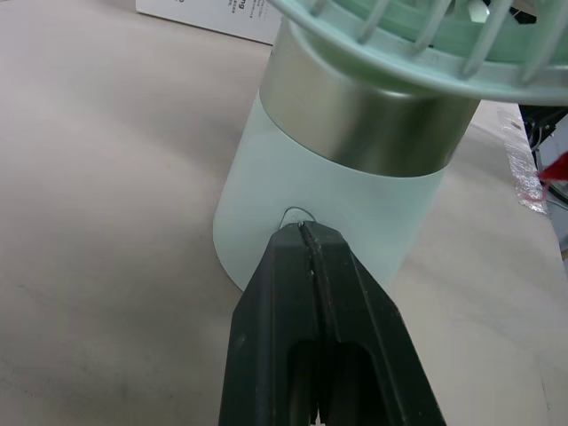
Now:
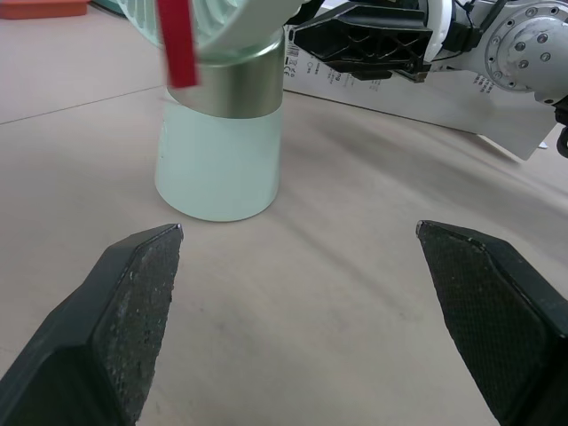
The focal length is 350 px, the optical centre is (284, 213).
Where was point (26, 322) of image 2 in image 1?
out of view
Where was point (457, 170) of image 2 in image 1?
hidden
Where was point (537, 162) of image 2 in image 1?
hidden
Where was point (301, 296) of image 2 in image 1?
hidden
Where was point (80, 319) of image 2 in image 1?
on the gripper
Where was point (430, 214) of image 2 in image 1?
hidden
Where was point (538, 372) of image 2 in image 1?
on the gripper
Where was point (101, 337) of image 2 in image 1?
on the gripper
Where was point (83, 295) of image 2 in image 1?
on the gripper
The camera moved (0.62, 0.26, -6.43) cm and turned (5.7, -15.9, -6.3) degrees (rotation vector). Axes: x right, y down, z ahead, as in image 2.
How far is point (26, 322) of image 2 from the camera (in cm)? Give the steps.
Match in image 1: out of view, so can't triangulate
Depth by eye ≈ 13.6 cm
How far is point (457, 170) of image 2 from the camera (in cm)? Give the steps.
Match in image 1: hidden, so can't triangulate
Depth by eye ≈ 30.5 cm
